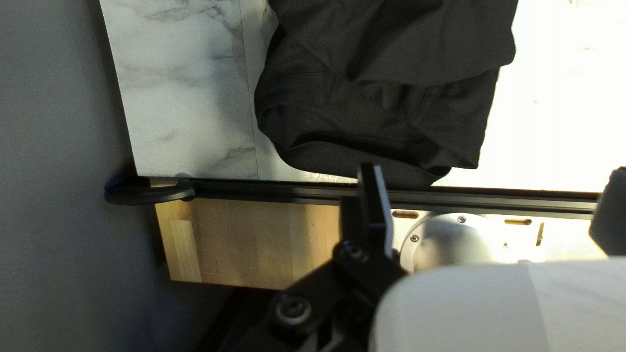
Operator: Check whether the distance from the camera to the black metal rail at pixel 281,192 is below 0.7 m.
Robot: yes
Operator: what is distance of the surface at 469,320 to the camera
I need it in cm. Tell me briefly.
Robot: The z-distance from the camera to the surface at 469,320 is 6.6 cm.
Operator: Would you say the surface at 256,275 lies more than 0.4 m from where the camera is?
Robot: yes
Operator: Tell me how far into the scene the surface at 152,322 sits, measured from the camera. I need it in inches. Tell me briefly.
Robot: From where the picture was taken, the surface at 152,322 is about 22.7 in away.
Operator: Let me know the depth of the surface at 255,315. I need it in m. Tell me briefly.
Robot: The surface at 255,315 is at a depth of 0.804 m.
